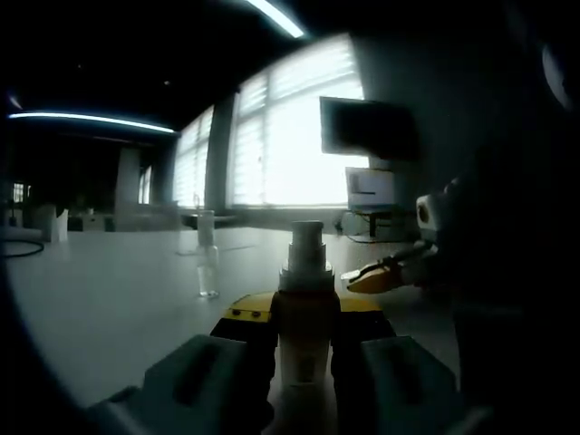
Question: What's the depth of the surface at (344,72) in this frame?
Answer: 1.294 m.

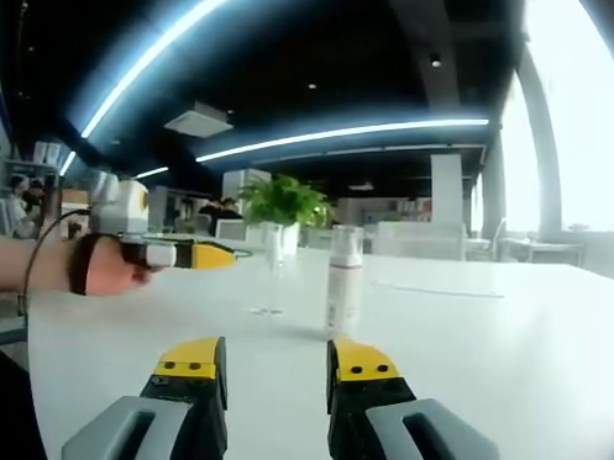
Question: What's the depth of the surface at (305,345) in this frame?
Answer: 0.246 m.

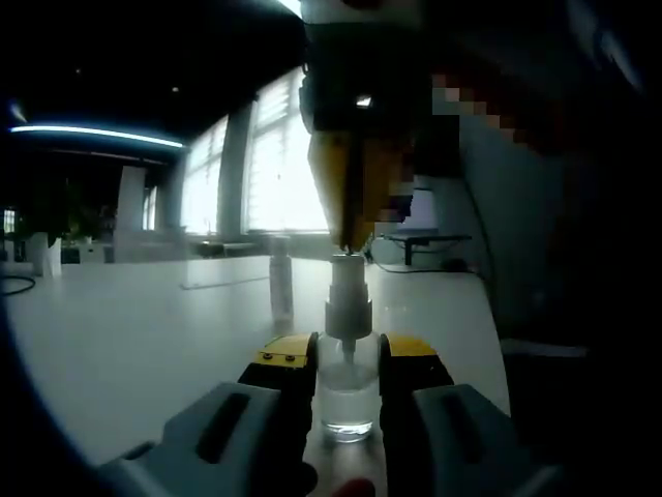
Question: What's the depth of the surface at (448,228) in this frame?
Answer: 1.074 m.

